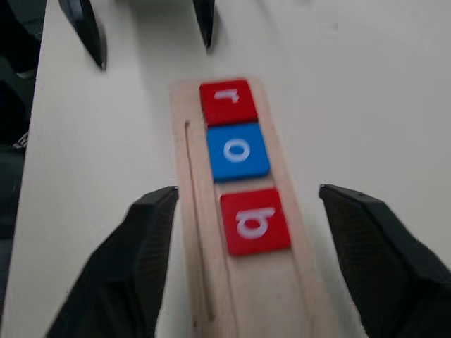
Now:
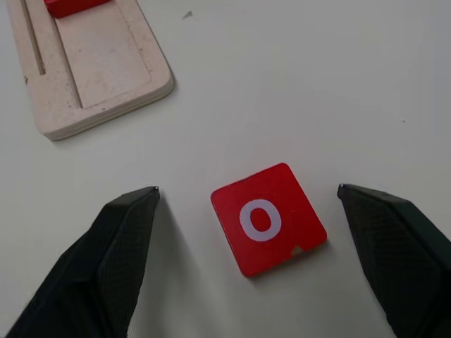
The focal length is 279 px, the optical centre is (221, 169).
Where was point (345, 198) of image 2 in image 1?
on the gripper
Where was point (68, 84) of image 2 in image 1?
out of view
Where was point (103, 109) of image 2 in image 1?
out of view
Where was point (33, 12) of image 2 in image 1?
[205, 232]
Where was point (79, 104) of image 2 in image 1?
out of view
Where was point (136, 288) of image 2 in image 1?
on the gripper
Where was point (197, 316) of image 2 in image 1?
out of view
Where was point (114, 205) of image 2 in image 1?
on the gripper
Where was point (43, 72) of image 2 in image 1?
[209, 319]
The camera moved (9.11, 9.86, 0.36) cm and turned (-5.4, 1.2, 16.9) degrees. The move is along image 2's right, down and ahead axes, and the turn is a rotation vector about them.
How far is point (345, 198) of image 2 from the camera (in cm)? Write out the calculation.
Match in image 1: it moves with the camera, so can't triangulate
Estimated depth: about 9.8 cm
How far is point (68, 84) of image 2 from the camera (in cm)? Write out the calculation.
Match in image 1: out of view, so can't triangulate
Estimated depth: about 12.1 cm
